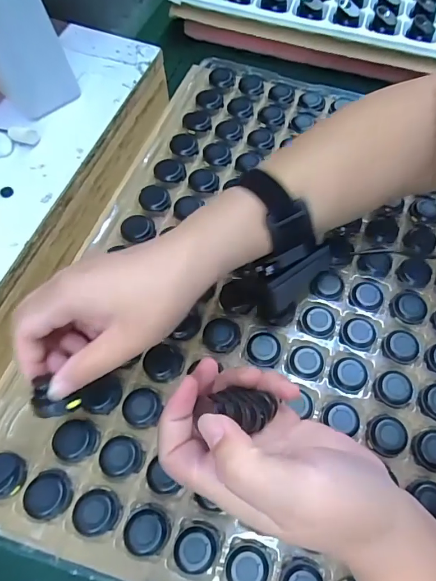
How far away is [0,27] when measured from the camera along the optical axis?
0.326m

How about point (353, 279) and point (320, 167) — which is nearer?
point (320, 167)

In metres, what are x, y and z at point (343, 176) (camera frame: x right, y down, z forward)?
(0.090, -0.079, 0.280)

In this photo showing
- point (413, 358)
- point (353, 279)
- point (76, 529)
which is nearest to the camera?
point (76, 529)

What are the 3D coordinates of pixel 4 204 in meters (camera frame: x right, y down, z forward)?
(-0.164, -0.066, 0.344)

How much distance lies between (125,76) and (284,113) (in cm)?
16.8

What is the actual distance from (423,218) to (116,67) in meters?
0.334

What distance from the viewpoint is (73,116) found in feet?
1.266

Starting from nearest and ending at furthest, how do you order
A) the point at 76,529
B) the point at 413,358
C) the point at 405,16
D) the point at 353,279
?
the point at 76,529
the point at 413,358
the point at 353,279
the point at 405,16

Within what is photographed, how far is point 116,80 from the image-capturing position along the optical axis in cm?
41.0

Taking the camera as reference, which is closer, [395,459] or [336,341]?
[395,459]

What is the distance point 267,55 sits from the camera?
20.10 inches

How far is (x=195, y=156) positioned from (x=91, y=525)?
342 mm

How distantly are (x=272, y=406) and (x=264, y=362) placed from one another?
10.2 cm

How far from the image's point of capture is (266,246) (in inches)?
10.90

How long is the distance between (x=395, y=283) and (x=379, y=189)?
98 millimetres

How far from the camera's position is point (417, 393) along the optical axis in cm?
30.3

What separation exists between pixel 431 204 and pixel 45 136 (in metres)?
0.358

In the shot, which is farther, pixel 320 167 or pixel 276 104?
pixel 276 104

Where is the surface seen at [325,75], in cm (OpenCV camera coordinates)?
(13.3, -25.6, 48.7)

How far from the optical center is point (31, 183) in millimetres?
355

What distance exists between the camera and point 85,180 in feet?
1.220

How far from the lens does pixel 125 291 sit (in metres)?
0.248
